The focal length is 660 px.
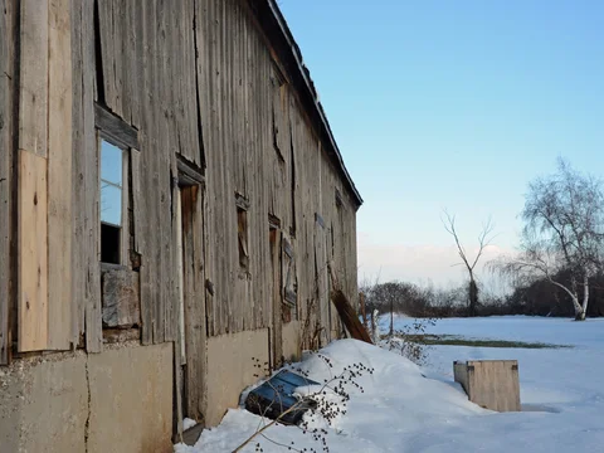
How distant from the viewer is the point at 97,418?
160 inches

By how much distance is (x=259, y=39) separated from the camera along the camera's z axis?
993 cm

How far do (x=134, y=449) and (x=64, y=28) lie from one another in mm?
2853

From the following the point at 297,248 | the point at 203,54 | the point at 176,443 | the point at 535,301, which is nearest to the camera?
the point at 176,443

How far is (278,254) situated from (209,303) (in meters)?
3.76

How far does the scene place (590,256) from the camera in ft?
137

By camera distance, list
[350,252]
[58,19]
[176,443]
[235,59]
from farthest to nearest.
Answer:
[350,252]
[235,59]
[176,443]
[58,19]

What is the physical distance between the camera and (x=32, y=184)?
3428 mm

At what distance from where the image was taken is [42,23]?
3.58 meters

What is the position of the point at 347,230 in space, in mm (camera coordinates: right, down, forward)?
(1533, 148, 22022)

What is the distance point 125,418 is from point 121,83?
237 cm

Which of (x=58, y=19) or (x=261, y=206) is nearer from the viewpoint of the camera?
(x=58, y=19)

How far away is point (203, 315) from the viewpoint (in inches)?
250

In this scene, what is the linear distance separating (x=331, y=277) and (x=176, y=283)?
1054 cm

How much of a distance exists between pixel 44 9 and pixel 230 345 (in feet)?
14.9

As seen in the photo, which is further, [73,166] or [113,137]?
[113,137]

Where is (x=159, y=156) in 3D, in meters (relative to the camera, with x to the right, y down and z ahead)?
(-1.19, -0.58, 5.47)

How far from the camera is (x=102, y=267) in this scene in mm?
4321

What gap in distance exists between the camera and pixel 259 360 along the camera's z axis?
28.3 ft

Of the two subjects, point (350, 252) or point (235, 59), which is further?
point (350, 252)

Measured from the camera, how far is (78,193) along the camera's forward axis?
3.91 meters

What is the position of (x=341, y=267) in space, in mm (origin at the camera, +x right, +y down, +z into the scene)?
(1151, 1191, 19154)

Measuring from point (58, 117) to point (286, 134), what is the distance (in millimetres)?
8074
